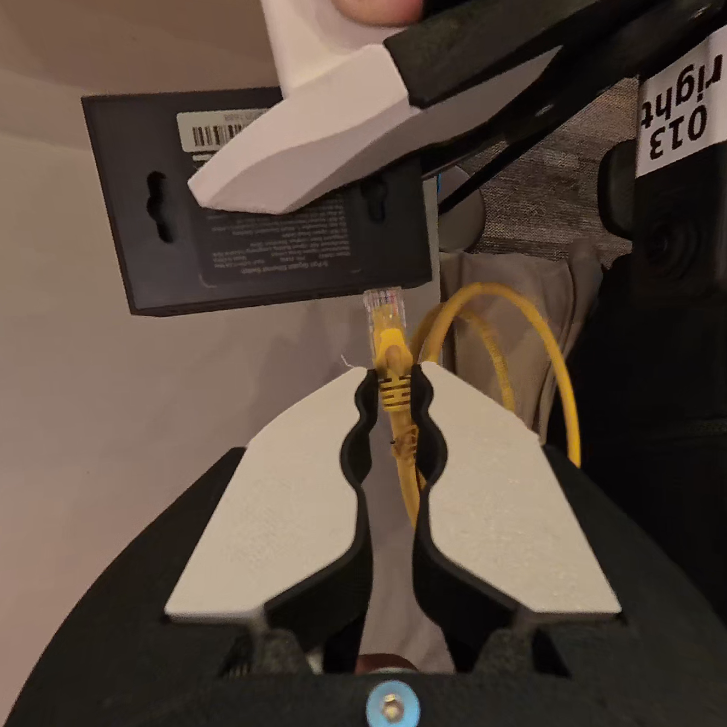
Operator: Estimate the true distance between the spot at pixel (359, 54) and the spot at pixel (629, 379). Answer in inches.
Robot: I'd say 11.3 inches.
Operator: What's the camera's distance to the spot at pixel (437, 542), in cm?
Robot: The camera is 6.9 centimetres from the spot at pixel (437, 542).
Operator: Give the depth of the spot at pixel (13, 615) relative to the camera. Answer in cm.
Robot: The spot at pixel (13, 615) sits about 25.4 centimetres away.
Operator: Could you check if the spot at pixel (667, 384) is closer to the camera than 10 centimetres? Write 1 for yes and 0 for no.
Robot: 0
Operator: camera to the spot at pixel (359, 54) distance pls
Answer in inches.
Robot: Maybe 3.9 inches.
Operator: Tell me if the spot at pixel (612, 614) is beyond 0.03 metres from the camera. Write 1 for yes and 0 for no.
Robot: 1
